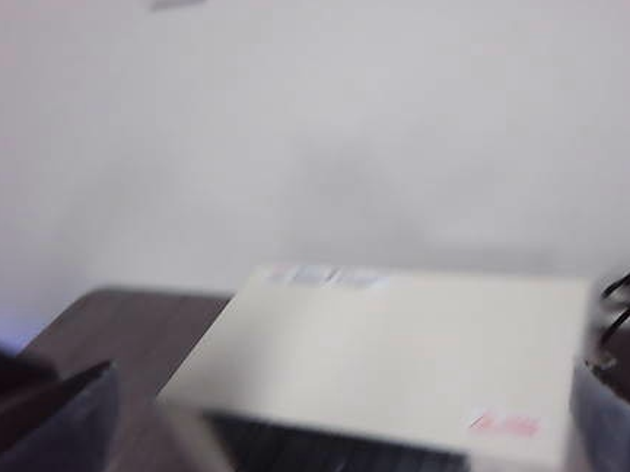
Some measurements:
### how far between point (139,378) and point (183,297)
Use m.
Around 0.176 metres.

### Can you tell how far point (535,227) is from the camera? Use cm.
Looks like 75.6 centimetres.

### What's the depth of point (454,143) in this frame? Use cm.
Roughly 73.6 centimetres from the viewpoint.

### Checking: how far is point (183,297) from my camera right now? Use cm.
The camera is 109.3 centimetres from point (183,297).

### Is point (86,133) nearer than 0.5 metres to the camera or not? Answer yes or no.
no

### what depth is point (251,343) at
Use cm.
Roughly 63.2 centimetres.

